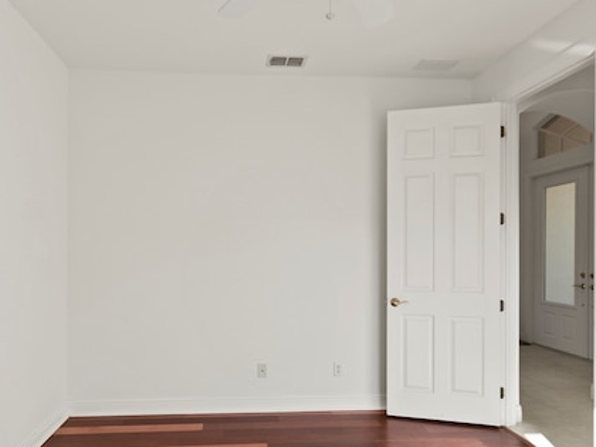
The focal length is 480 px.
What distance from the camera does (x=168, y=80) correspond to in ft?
12.6

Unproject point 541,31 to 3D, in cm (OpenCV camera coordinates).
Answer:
(156, -123, 331)

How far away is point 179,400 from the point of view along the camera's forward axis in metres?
3.71

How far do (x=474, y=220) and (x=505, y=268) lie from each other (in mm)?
422

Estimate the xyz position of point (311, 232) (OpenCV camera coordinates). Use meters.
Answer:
(0.10, 0.07, 3.97)

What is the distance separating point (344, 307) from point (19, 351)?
2.40m

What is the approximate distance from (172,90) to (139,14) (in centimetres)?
96

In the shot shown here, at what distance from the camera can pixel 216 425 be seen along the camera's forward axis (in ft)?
11.3

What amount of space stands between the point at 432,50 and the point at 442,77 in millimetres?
612

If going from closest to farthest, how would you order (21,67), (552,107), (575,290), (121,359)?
(21,67) < (121,359) < (552,107) < (575,290)

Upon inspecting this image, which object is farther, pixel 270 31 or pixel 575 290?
pixel 575 290

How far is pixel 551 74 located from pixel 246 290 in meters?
2.57

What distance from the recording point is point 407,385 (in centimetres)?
376

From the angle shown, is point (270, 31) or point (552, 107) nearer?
point (270, 31)

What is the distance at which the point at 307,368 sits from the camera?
3.90 metres

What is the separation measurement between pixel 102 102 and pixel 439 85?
2.77m

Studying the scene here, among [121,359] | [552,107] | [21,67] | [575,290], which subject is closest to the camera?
[21,67]

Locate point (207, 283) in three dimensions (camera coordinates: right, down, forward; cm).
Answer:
(-73, 48, 381)

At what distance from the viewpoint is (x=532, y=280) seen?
7113mm

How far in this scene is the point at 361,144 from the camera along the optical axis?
13.4ft

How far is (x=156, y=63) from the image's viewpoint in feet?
12.0

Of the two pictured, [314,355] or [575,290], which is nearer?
[314,355]

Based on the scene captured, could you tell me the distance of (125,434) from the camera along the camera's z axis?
3.22 m
